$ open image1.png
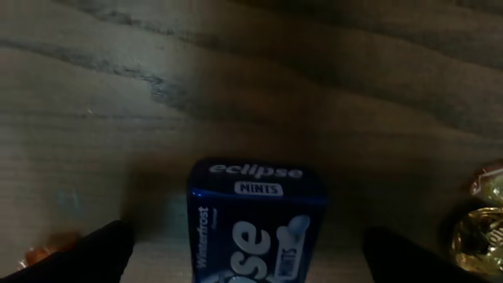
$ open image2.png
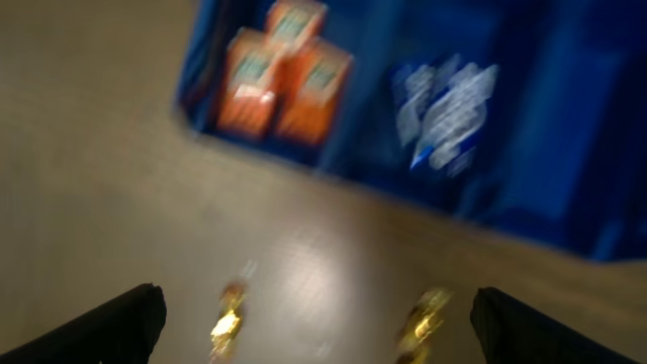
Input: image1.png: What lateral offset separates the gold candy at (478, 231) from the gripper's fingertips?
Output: right 3.2 inches
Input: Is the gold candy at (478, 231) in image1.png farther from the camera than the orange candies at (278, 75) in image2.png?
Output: no
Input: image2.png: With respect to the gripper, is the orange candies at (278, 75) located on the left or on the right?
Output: left
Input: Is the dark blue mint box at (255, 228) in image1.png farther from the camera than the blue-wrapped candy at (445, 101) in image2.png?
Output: no
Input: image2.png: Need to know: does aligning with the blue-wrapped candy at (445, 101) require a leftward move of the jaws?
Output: no
